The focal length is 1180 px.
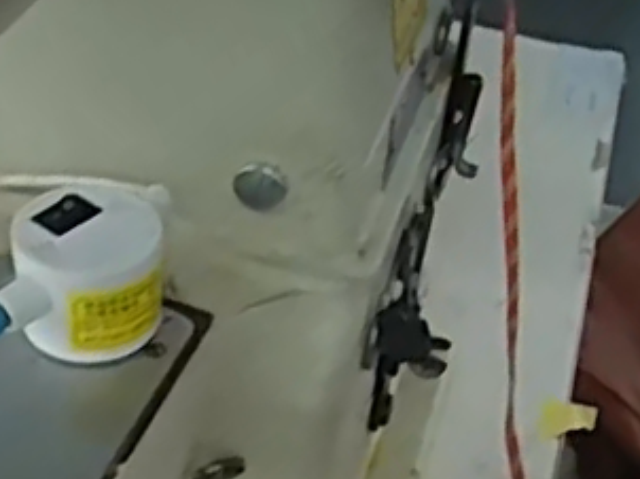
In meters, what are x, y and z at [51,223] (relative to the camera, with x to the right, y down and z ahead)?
(-0.066, -0.004, 0.296)

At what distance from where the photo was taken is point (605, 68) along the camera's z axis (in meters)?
0.71

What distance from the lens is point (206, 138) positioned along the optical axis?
1.053ft

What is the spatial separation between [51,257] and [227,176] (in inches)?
2.35

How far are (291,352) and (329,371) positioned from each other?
1.4cm

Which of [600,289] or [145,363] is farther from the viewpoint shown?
[600,289]

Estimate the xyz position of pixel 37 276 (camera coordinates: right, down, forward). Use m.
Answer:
(-0.068, 0.009, 0.287)

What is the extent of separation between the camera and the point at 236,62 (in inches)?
12.06

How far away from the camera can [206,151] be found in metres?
0.32

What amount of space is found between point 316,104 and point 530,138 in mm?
366

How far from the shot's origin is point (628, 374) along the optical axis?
0.69 metres

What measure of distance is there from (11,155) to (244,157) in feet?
0.23

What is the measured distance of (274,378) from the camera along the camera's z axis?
1.105 feet

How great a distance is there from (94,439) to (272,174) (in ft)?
0.29

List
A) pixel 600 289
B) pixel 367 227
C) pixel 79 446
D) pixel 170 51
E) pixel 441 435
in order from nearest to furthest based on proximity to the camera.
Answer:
pixel 79 446, pixel 170 51, pixel 367 227, pixel 441 435, pixel 600 289

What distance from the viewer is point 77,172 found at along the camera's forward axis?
0.34 m

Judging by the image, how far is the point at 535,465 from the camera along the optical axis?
500 mm

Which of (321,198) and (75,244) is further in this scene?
(321,198)

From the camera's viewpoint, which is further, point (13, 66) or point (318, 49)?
point (13, 66)

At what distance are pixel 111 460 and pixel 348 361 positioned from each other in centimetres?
9.0

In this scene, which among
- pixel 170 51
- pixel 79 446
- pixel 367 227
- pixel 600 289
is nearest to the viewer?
pixel 79 446

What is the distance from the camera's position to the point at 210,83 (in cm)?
31.1

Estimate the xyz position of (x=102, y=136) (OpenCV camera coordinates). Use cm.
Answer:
(-6.0, -2.8, 32.9)
